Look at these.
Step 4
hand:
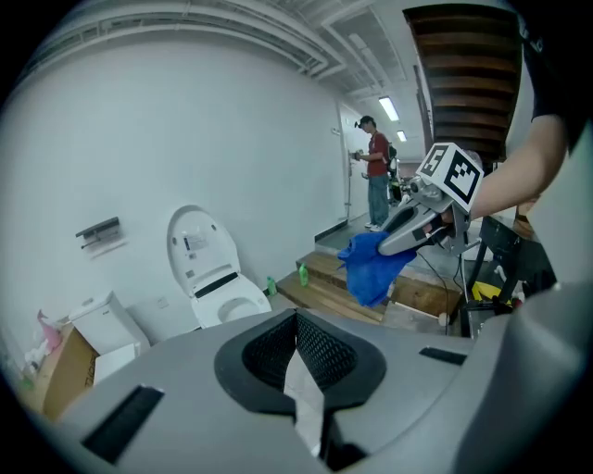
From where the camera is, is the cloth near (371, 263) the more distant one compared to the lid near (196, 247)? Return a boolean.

False

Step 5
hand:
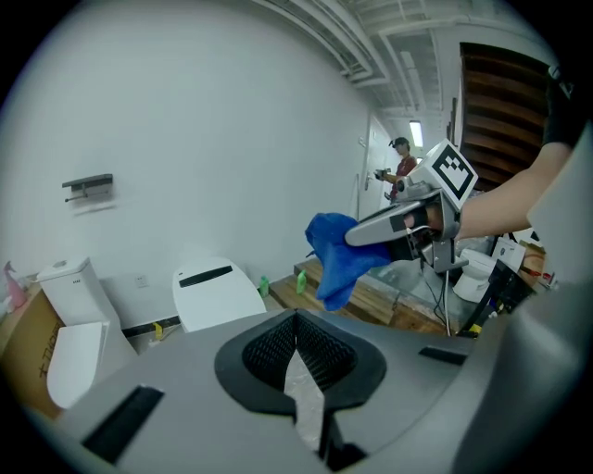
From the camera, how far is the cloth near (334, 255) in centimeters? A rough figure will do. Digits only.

19

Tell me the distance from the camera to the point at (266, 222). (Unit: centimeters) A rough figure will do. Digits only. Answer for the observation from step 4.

126

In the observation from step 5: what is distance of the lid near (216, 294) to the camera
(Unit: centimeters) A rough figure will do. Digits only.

61

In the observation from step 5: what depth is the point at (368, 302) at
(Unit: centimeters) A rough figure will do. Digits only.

103

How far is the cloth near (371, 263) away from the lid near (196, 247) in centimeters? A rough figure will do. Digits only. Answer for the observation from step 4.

97

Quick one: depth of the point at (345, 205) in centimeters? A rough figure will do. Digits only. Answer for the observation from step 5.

184

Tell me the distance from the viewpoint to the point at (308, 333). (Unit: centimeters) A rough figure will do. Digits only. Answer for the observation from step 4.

7

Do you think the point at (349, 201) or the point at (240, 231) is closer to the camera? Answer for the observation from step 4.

point at (240, 231)

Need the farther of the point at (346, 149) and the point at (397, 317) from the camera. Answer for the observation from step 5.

point at (346, 149)

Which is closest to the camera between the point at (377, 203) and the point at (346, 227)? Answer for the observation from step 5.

point at (346, 227)

